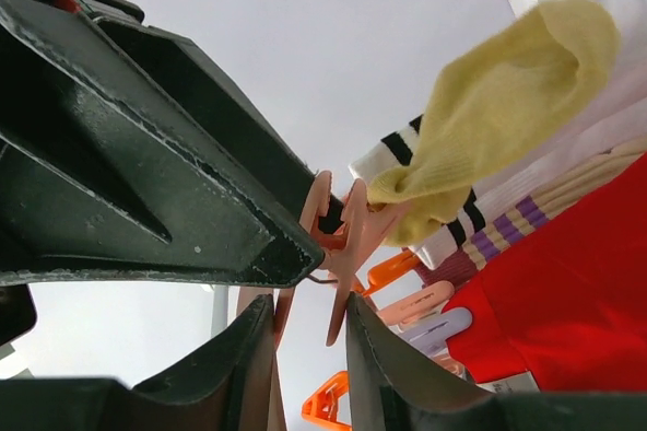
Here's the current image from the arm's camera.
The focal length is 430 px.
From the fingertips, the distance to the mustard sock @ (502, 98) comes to 11.8 cm.
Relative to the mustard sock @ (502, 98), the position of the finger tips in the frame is lower.
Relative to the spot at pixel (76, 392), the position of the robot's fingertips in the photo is higher.
